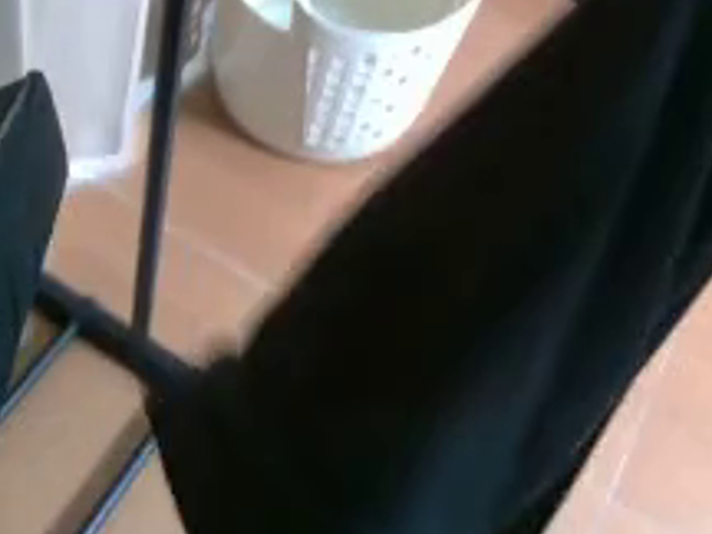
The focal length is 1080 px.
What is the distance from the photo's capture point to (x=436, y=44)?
53.24 inches

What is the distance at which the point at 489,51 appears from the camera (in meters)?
1.80

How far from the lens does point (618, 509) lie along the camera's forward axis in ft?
4.58

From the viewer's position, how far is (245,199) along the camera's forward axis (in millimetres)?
1528

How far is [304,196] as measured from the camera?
155.0 centimetres

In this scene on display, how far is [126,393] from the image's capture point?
4.359 feet

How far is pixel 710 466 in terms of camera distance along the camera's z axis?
57.11 inches

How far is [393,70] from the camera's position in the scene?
4.447ft

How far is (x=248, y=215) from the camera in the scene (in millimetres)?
1517
